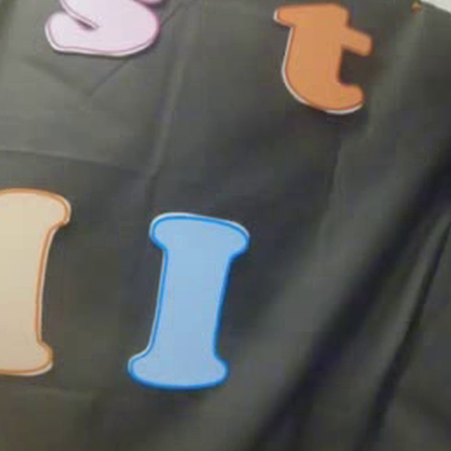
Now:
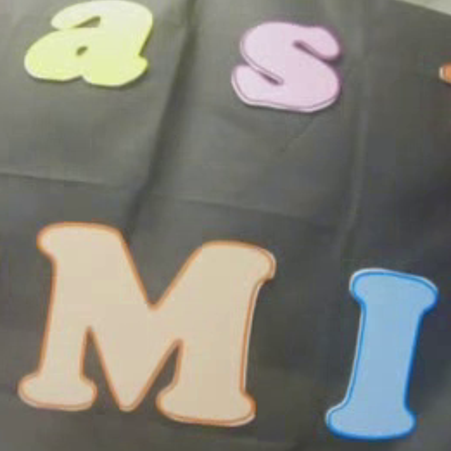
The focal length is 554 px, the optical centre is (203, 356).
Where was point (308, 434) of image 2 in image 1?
[111, 383]
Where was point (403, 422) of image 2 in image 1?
[213, 371]
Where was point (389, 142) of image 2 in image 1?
[207, 85]
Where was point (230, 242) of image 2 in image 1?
[24, 190]
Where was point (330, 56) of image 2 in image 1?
[154, 0]
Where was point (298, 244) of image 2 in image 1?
[98, 190]
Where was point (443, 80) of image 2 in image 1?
[277, 22]
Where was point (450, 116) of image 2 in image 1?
[279, 58]
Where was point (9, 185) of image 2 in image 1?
out of view
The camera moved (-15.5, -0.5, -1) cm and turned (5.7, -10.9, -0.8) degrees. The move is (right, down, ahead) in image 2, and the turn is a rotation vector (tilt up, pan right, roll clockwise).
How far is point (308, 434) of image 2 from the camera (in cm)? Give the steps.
In image 1: (111, 383)
Lens distortion: too large to triangulate
Depth by eye ≈ 86.8 cm
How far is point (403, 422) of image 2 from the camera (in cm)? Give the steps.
In image 1: (213, 371)
Lens distortion: too large to triangulate
Depth by eye ≈ 88.4 cm
